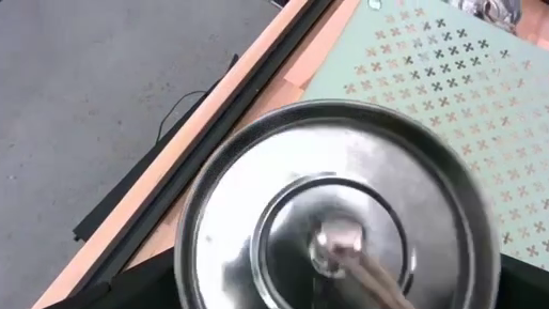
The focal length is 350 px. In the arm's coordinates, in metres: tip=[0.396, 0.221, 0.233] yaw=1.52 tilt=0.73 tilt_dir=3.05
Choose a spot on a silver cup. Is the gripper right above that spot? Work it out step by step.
Silver cup: at (335, 245)
Spot straight below the gripper: (328, 257)
Error right in the image ≈ -0.001 m
Error up in the image ≈ -0.003 m
Image right, in the arm's axes = (cos(yaw), sin(yaw)) = (cos(1.52), sin(1.52)) = (0.051, 0.999)
Image up, in the arm's axes = (-sin(yaw), cos(yaw)) = (-0.999, 0.051)
Move = error right × image right + error up × image up = -0.001 × (0.051, 0.999) + (-0.003) × (-0.999, 0.051) = (0.003, -0.001) m
Goal = tip + move = (0.396, 0.221) + (0.003, -0.001) = (0.399, 0.220) m
Length of the move = √(0.003² + (-0.001)²) = 0.003 m
Lined up (within 0.02 m)? 0.003 < 0.02, so yes
